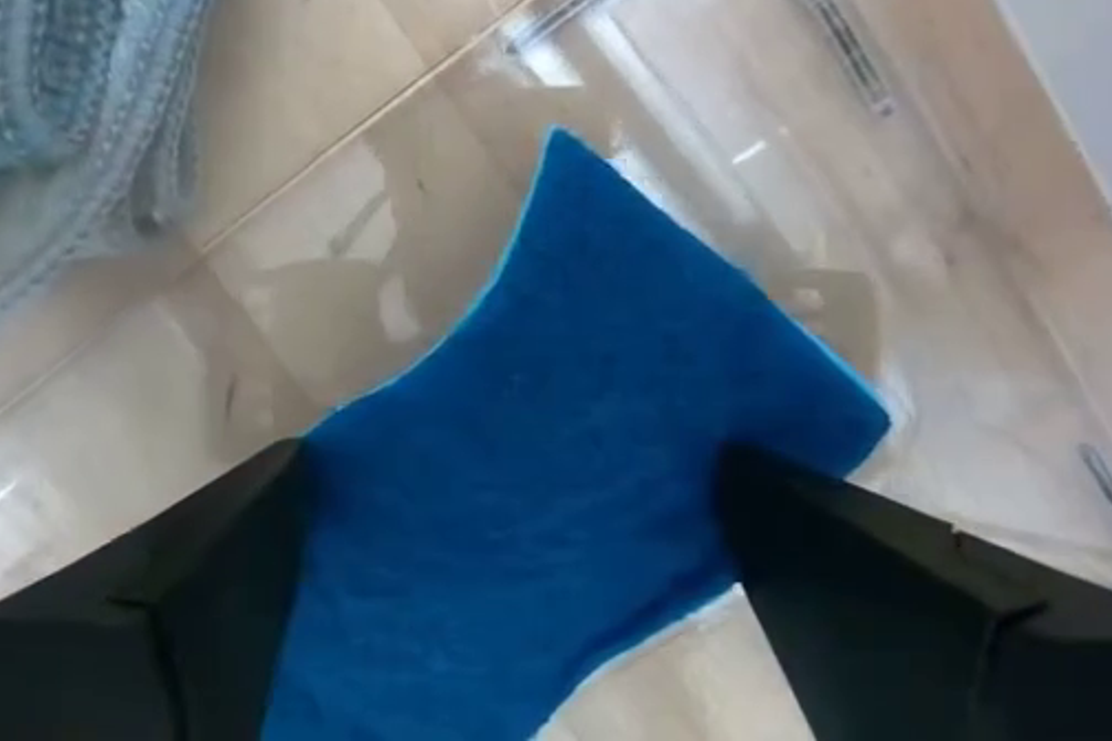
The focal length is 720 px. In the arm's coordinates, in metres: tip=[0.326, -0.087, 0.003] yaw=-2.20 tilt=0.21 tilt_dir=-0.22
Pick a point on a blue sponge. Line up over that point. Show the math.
Blue sponge: at (572, 455)
Where the gripper would land: (522, 468)
Gap right in the picture ≈ 0.007 m
Gap up in the picture ≈ 0.004 m
Picture right, in the arm's axes = (cos(yaw), sin(yaw)) = (cos(-2.20), sin(-2.20)) = (-0.589, -0.808)
Picture up, in the arm's axes = (-sin(yaw), cos(yaw)) = (0.808, -0.589)
Move = gap right * picture right + gap up * picture up = 0.007 * (-0.589, -0.808) + 0.004 * (0.808, -0.589) = (-0.001, -0.008) m
New position = tip + move = (0.326, -0.087) + (-0.001, -0.008) = (0.325, -0.095) m
Length of the move = sqrt((-0.001)^2 + (-0.008)^2) = 0.008 m
Lined up before the move (within 0.02 m)? 0.008 < 0.02, so yes
